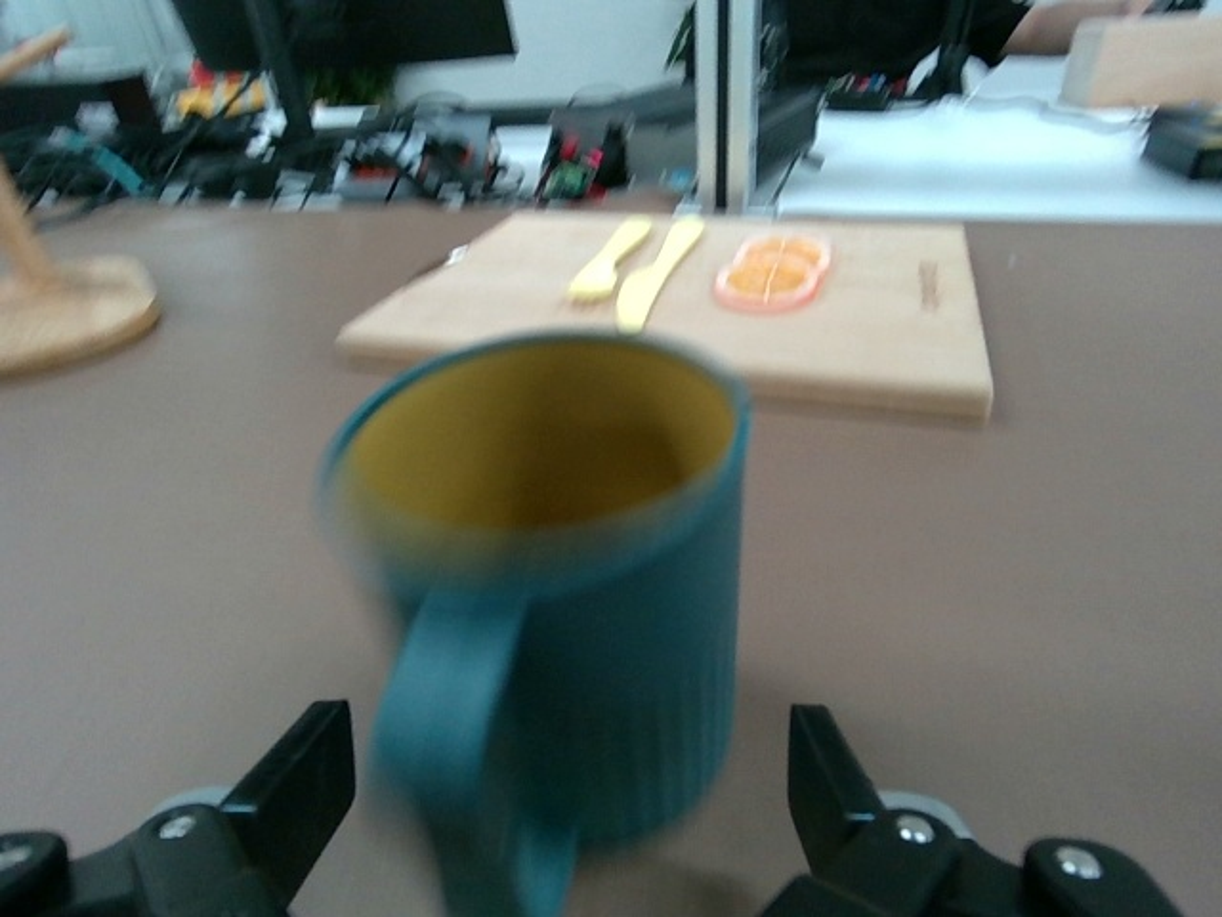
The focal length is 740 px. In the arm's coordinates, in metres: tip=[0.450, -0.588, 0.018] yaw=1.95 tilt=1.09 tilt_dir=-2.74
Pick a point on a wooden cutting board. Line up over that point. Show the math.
Wooden cutting board: pixel (888, 339)
Where the gripper would land: (582, 818)
Gap right in the picture ≈ 0.143 m
Gap up in the picture ≈ 0.227 m
Picture right, in the arm's axes = (cos(yaw), sin(yaw)) = (cos(1.95), sin(1.95)) = (-0.370, 0.929)
Picture up, in the arm's axes = (-sin(yaw), cos(yaw)) = (-0.929, -0.370)
Move = gap right × picture right + gap up × picture up = 0.143 × (-0.370, 0.929) + 0.227 × (-0.929, -0.370) = (-0.264, 0.049) m
Target = tip + move = (0.450, -0.588) + (-0.264, 0.049) = (0.186, -0.539) m
Length of the move = √((-0.264)² + 0.049²) = 0.269 m
Lined up already (within 0.02 m)? 0.269 ≥ 0.02, so no
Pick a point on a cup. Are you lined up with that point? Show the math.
Cup: pixel (537, 491)
Where the gripper would land: (582, 818)
Gap right in the picture ≈ -0.008 m
Gap up in the picture ≈ 0.056 m
Picture right, in the arm's axes = (cos(yaw), sin(yaw)) = (cos(1.95), sin(1.95)) = (-0.370, 0.929)
Picture up, in the arm's axes = (-sin(yaw), cos(yaw)) = (-0.929, -0.370)
Move = gap right × picture right + gap up × picture up = -0.008 × (-0.370, 0.929) + 0.056 × (-0.929, -0.370) = (-0.049, -0.028) m
Target = tip + move = (0.450, -0.588) + (-0.049, -0.028) = (0.401, -0.616) m
Length of the move = √((-0.049)² + (-0.028)²) = 0.056 m
Lined up (within 0.02 m)? 0.056 ≥ 0.02, so no
